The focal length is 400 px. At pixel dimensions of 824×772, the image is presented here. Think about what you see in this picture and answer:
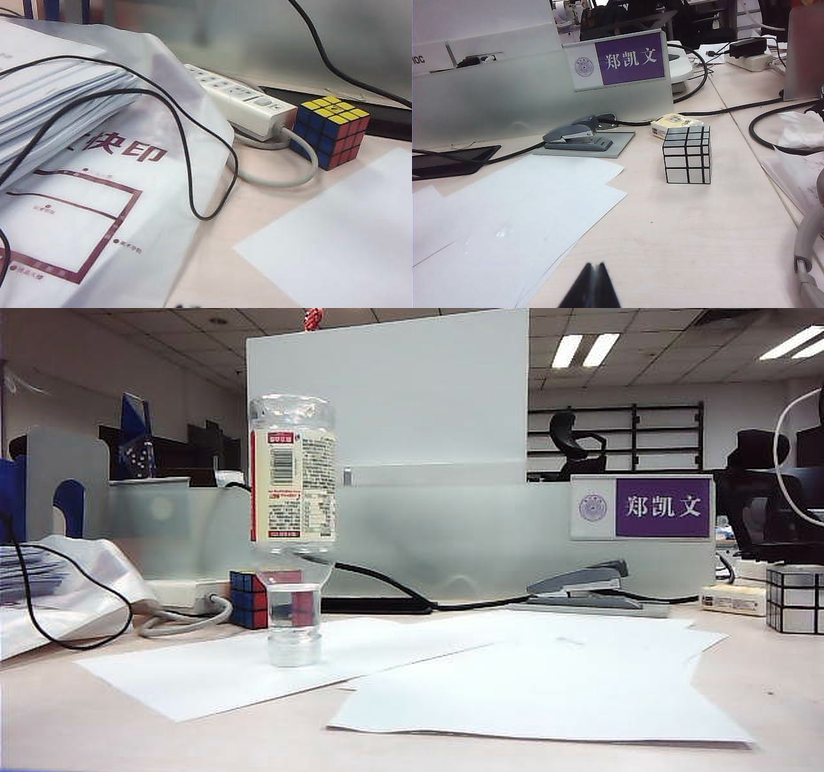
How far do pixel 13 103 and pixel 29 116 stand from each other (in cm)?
1.6

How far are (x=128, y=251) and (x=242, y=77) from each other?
44.6 centimetres

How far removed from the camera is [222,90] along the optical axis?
0.496 m

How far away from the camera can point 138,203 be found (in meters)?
0.316

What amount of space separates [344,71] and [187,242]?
450 mm

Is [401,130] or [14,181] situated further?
[401,130]

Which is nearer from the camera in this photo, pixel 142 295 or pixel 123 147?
pixel 142 295

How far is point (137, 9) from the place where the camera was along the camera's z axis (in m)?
0.641

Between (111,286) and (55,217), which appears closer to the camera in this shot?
(111,286)

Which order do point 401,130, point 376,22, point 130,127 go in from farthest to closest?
point 376,22 > point 401,130 > point 130,127

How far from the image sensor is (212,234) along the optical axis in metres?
0.335

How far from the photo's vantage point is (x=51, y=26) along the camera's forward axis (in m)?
0.496

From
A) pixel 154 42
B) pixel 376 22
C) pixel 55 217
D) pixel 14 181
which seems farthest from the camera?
pixel 376 22

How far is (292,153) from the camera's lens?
1.514 feet

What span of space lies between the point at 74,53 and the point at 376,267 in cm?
35.0

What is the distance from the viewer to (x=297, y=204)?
38.0 cm

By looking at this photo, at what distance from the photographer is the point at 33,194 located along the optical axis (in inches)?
12.20

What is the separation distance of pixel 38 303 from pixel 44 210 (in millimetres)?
77

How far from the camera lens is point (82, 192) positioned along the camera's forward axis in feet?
1.043

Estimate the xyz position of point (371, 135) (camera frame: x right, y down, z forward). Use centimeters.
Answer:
(21.9, -2.5, 52.3)

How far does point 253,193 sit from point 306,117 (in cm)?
11.4

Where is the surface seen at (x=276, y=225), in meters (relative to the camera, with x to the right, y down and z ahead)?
(0.062, 0.064, 0.351)

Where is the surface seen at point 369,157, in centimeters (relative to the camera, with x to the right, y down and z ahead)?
(19.6, 0.4, 47.2)
